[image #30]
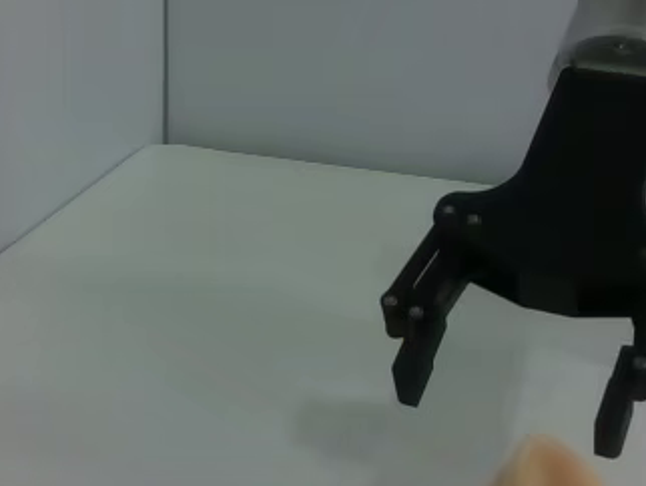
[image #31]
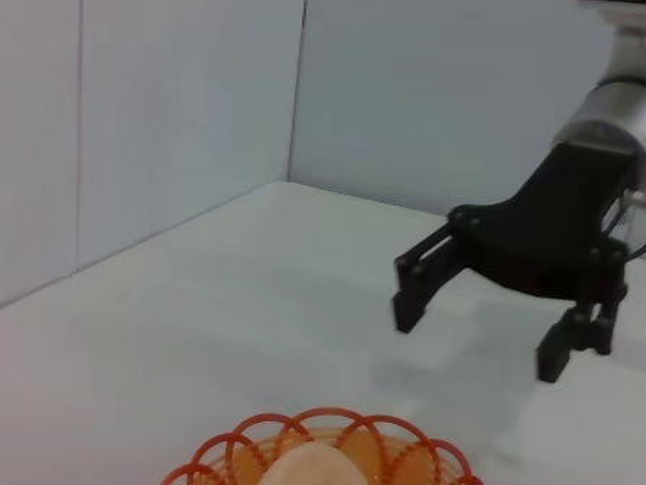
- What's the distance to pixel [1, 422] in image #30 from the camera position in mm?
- The depth is 577 mm.
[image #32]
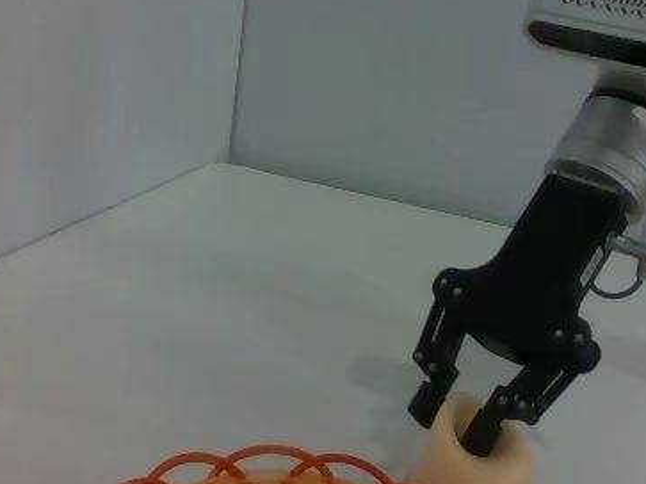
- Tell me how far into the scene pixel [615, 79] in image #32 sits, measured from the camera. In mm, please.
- Pixel [615, 79] in image #32 sits about 542 mm away.
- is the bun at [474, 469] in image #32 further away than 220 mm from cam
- yes
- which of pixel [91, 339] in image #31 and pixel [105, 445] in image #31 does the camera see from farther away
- Pixel [91, 339] in image #31 is deeper.
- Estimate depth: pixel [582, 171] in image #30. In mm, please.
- Somewhere near 457 mm.
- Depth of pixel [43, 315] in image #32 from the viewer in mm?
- 650 mm, roughly.
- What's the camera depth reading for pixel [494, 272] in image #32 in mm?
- Close to 515 mm.
